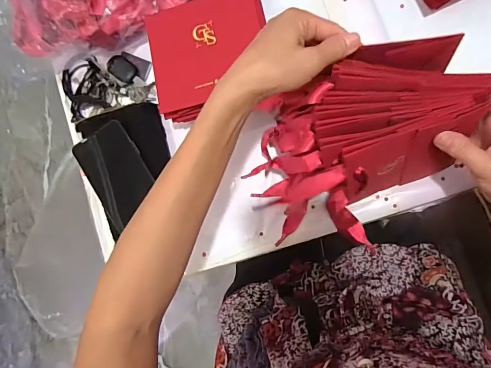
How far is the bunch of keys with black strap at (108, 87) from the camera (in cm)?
50.3
